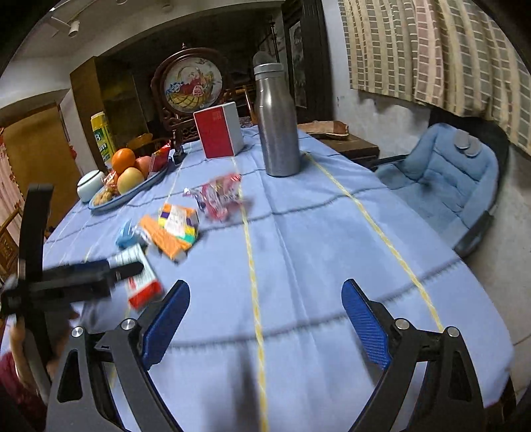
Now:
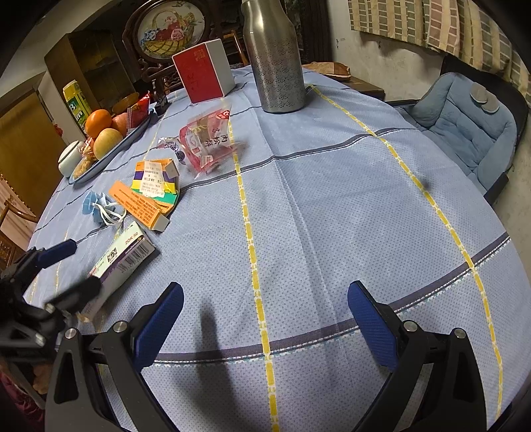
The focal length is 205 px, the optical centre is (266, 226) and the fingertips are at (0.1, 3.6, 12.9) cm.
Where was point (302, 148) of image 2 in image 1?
[293, 206]
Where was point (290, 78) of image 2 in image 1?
[289, 148]
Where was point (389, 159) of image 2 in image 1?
[357, 213]
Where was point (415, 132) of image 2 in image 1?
[383, 190]
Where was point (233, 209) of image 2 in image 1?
[240, 248]
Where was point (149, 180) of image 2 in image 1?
[173, 221]
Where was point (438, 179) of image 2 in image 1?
[394, 225]
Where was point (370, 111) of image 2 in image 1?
[350, 175]
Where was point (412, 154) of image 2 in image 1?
[376, 208]
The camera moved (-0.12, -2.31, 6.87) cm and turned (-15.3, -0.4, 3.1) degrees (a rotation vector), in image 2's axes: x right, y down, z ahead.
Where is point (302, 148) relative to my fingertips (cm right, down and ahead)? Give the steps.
Same point in image 1: (293, 206)
Lens distortion: small
Without the rotation = (293, 206) rotated by (15.3, 0.4, -3.1) degrees = (294, 146)
Parallax in x = 294 − 302 = -8 px, too small to triangulate
Estimated depth ≈ 20.5 cm
Right of the camera ≈ 3.8 cm
Down from the camera ≈ -8.4 cm
From the fingertips = (right, down, depth) − fingertips = (3.8, -8.4, 20.5) − (0.1, 3.6, 12.9) = (3.7, -12.0, 7.6) cm
If I closed now, would that point be between the fingertips? no
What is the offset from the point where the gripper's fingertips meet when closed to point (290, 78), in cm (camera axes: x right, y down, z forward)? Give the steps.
Same point in image 1: (289, 148)
Lens distortion: too large to triangulate
Estimated depth ≈ 22.7 cm
Right of the camera ≈ 3.3 cm
Down from the camera ≈ -20.5 cm
From the fingertips = (right, down, depth) − fingertips = (3.3, -20.5, 22.7) − (0.1, 3.6, 12.9) = (3.2, -24.1, 9.8) cm
If I closed now, would that point be between the fingertips? no
